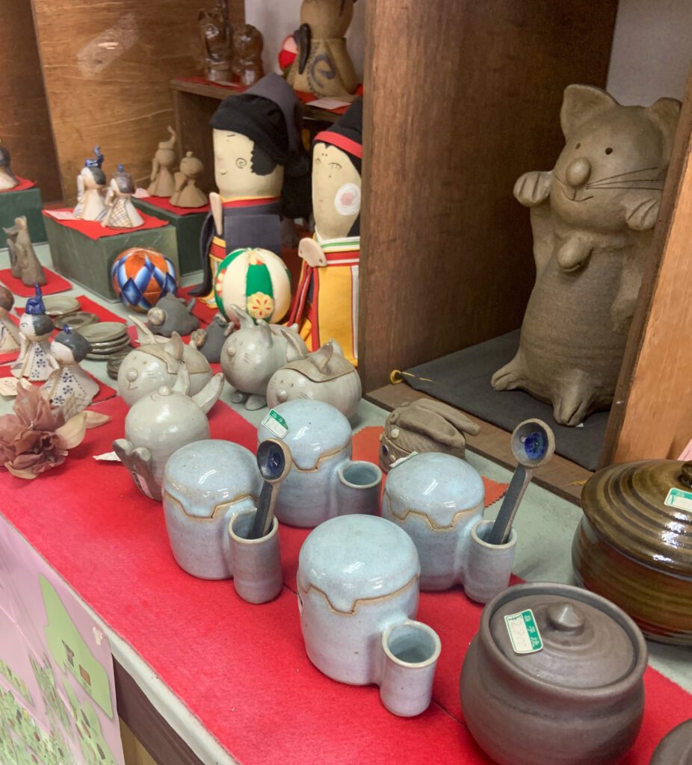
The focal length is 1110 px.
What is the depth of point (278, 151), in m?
1.113
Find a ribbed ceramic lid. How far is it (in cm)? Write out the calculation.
Pixel: (568, 638)
Endpoints: (493, 610), (643, 666)
Size in pixels = √((643 - 493)² + (666 - 610)²) = 160 px
True size ≈ 9.1 cm
Depth = focal length · true size / size in pixels = 1110 · 9.1 / 160 = 63.1 cm
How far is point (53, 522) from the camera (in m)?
0.818
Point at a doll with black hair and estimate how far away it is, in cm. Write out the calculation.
Pixel: (255, 174)
Endpoints: (214, 305), (278, 75)
Size in pixels = √((278 - 214)² + (305 - 75)²) = 239 px
True size ≈ 24.2 cm
Depth = focal length · true size / size in pixels = 1110 · 24.2 / 239 = 112.4 cm
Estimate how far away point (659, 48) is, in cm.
99.9
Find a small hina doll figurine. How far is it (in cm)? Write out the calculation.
Pixel: (334, 240)
Endpoints: (315, 350), (354, 101)
Size in pixels = √((354 - 315)² + (350 - 101)²) = 252 px
True size ≈ 22.8 cm
Depth = focal length · true size / size in pixels = 1110 · 22.8 / 252 = 100.4 cm
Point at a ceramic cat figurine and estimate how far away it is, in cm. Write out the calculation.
Pixel: (590, 248)
Endpoints: (556, 420), (618, 103)
Size in pixels = √((618 - 556)² + (420 - 103)²) = 323 px
True size ≈ 26.4 cm
Depth = focal length · true size / size in pixels = 1110 · 26.4 / 323 = 90.7 cm
